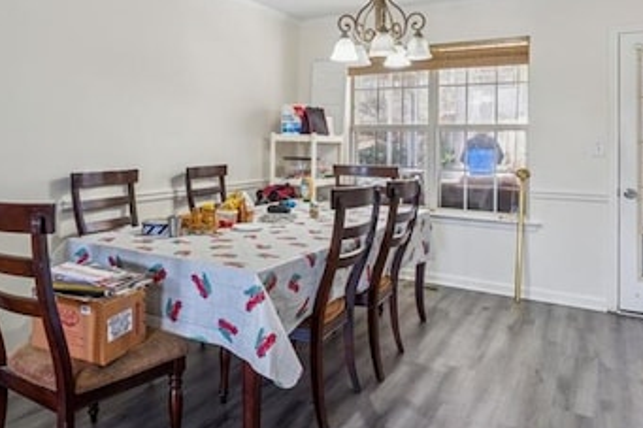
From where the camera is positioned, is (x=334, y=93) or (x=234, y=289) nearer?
(x=234, y=289)

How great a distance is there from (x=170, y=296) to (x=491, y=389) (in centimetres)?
169

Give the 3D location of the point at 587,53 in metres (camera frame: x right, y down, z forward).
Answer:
(1.89, -1.17, 4.04)

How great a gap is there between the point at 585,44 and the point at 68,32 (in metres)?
3.52

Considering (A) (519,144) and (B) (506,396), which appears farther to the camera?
(A) (519,144)

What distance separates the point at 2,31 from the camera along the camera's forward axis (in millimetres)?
2453

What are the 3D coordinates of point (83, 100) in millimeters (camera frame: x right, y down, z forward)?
(-1364, -648, 2933)

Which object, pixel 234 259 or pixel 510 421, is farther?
pixel 510 421

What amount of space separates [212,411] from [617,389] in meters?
1.96

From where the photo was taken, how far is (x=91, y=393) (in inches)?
66.7

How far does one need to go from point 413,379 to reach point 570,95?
249cm

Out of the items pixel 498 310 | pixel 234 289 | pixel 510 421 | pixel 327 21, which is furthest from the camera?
pixel 327 21

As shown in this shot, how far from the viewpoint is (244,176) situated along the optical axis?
4473mm

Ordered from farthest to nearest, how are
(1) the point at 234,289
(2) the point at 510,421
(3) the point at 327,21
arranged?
(3) the point at 327,21 → (2) the point at 510,421 → (1) the point at 234,289

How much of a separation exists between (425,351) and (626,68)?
2.45 m

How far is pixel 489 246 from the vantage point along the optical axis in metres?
4.52

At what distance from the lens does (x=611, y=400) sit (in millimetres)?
2801

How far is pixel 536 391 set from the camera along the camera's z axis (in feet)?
9.35

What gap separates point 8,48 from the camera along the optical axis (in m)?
2.49

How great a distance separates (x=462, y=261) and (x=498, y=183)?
2.25 feet

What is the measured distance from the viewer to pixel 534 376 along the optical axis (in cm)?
302

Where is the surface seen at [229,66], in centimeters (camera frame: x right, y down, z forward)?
(-74, -117, 415)

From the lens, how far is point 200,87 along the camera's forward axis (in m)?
3.86
